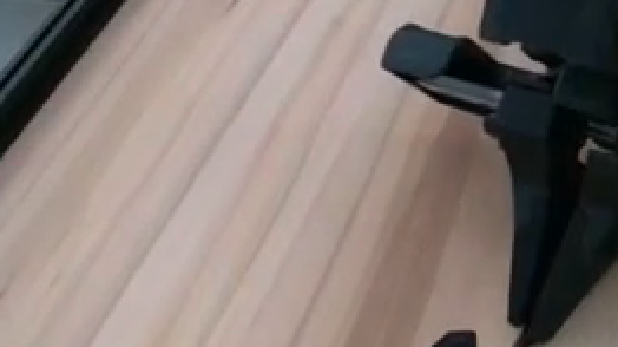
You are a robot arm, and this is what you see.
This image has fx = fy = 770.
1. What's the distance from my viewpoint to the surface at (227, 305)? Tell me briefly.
The surface at (227, 305) has a depth from the camera of 34.2 cm.
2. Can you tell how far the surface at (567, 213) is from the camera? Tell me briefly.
The range from the camera to the surface at (567, 213) is 27.8 cm.
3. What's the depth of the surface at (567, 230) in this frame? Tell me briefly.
The surface at (567, 230) lies at roughly 27.3 cm from the camera.
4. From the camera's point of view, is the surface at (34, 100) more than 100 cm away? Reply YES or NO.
NO
